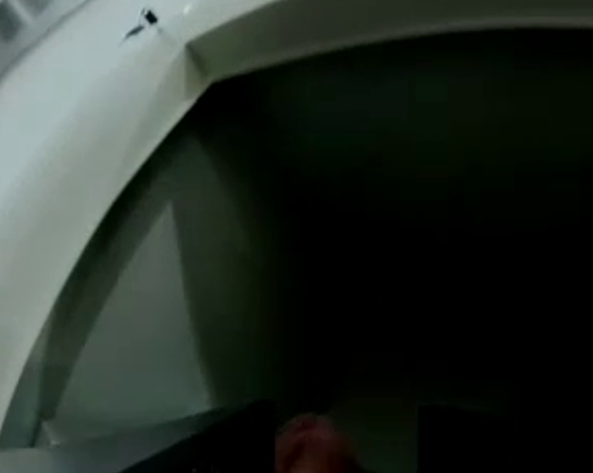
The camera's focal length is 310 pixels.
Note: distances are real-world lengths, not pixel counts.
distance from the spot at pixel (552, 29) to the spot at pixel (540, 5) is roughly 1.1 centimeters
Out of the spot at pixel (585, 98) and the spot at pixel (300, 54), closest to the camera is the spot at pixel (585, 98).
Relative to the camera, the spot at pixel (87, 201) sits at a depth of 14.1 centimeters.
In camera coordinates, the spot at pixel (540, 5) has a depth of 7.0 centimeters.
